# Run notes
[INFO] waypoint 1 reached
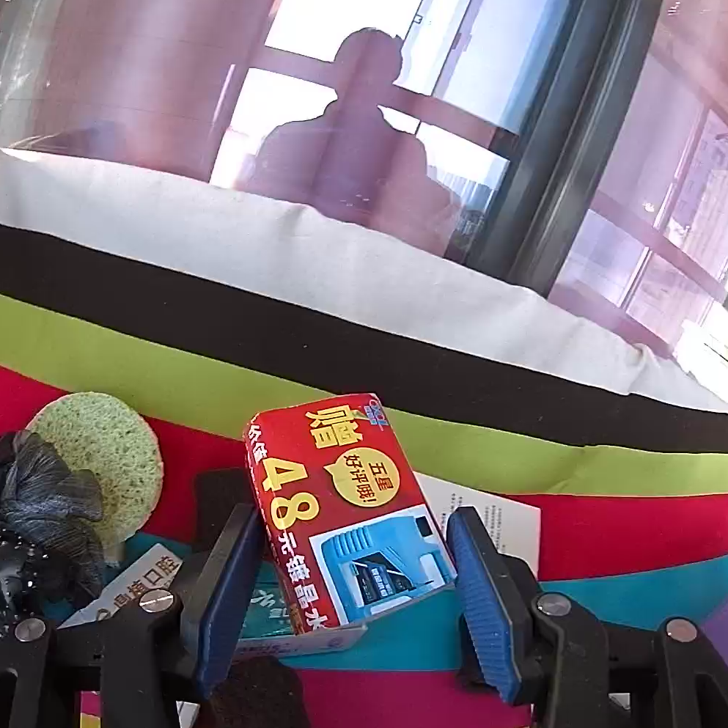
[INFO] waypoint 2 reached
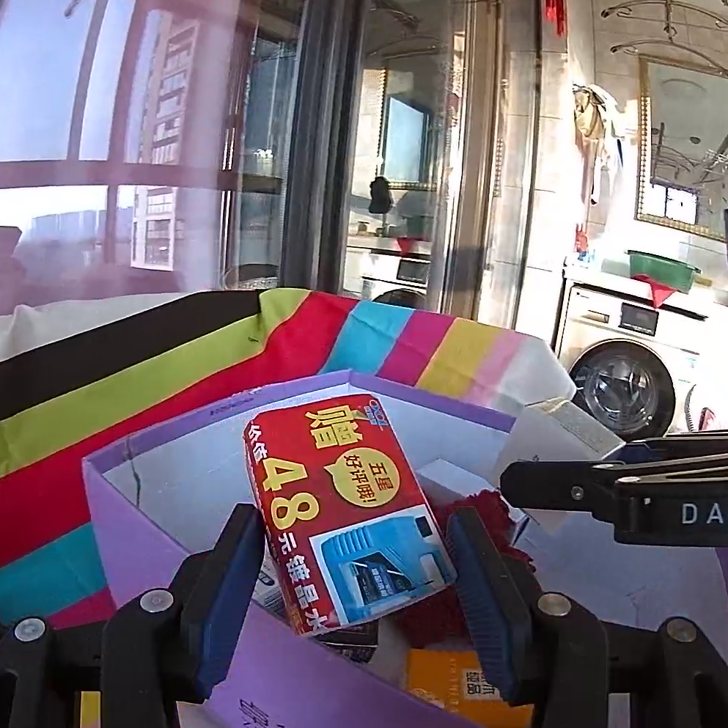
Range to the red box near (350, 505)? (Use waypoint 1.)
4.2 in

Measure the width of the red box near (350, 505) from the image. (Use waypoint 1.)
1.5 in

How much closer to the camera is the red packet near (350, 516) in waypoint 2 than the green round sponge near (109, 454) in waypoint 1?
3.2 in

